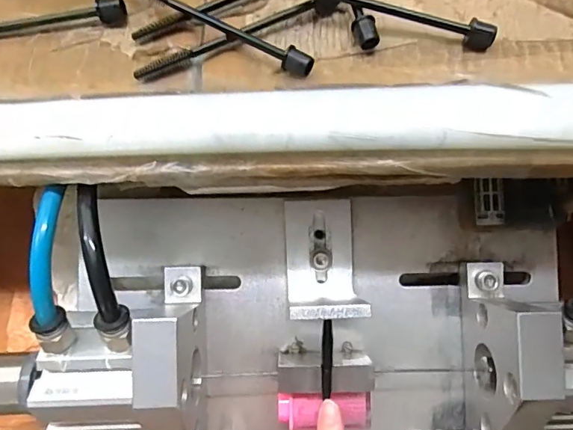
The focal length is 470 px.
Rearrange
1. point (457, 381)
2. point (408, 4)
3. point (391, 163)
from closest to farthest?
1. point (391, 163)
2. point (408, 4)
3. point (457, 381)

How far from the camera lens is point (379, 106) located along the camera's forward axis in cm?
18.7

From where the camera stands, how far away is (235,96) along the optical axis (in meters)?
0.193

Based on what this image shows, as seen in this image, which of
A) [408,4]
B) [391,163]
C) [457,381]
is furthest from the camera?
[457,381]

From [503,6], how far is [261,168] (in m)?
0.137

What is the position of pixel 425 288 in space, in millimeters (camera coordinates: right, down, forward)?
(80, 42, 267)

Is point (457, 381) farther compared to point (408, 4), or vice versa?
point (457, 381)

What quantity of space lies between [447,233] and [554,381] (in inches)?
3.79

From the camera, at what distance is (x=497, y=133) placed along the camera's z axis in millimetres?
181

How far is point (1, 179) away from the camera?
0.200 m

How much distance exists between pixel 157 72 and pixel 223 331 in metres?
0.143

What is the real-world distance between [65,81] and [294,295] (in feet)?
0.513

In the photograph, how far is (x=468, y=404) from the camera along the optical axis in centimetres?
26.2

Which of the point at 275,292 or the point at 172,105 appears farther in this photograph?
the point at 275,292

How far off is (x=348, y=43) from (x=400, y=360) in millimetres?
174

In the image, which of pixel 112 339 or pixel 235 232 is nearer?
pixel 112 339

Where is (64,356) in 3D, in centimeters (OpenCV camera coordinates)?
(-9.9, 6.3, 20.9)

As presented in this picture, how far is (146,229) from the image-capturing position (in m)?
0.273

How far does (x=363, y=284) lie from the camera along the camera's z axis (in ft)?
0.876

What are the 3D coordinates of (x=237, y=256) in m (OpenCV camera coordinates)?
(-0.028, 0.024, 0.268)

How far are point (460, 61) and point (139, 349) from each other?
0.187m

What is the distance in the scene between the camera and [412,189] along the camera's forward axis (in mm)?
274

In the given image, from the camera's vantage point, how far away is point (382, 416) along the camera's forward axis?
26.1cm
